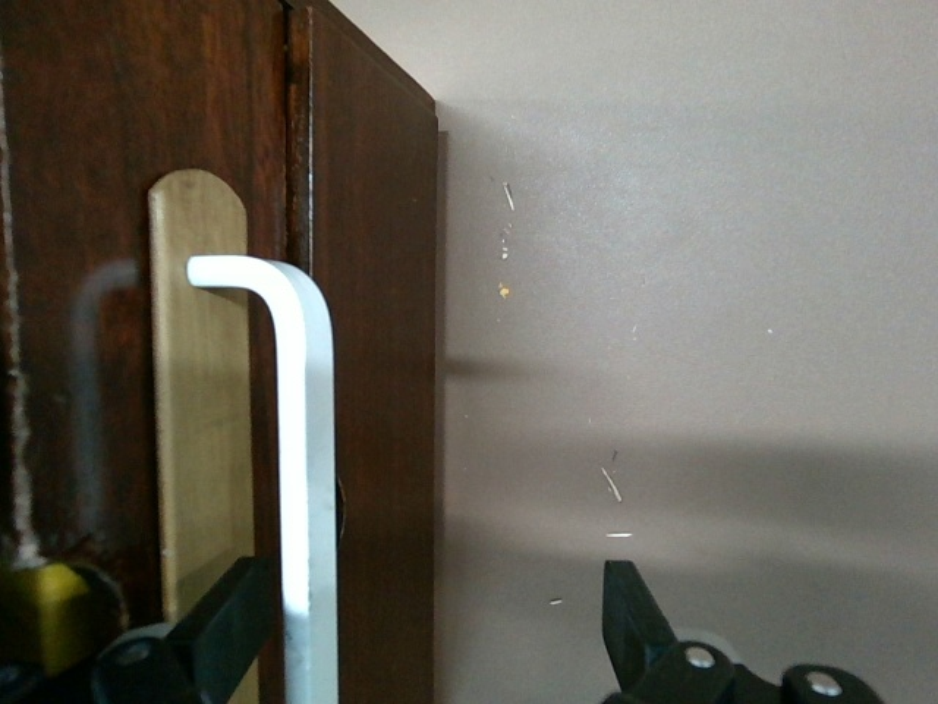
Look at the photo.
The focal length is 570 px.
Test item: indicate whether the handle seen at (307, 440) is located left or right of the gripper.
A. right
B. left
=> B
Does the robot need to move its hand up or down, as its camera sees things, to point at the handle seen at (307, 440)?
A. up
B. down
=> A
